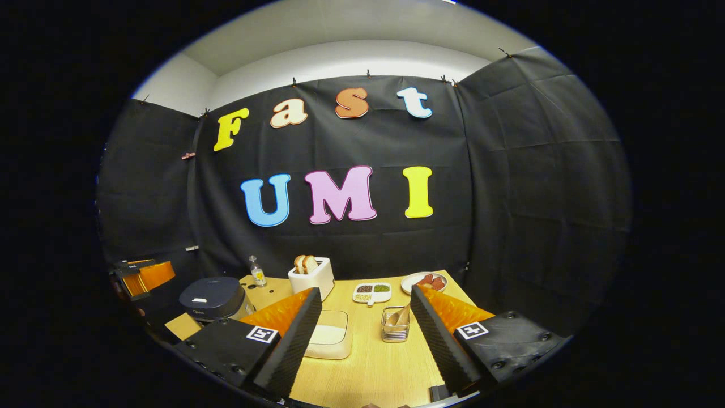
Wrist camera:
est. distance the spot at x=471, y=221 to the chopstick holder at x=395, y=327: 92.2 cm
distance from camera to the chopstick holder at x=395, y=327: 36.9 cm
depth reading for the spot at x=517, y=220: 69.6 cm
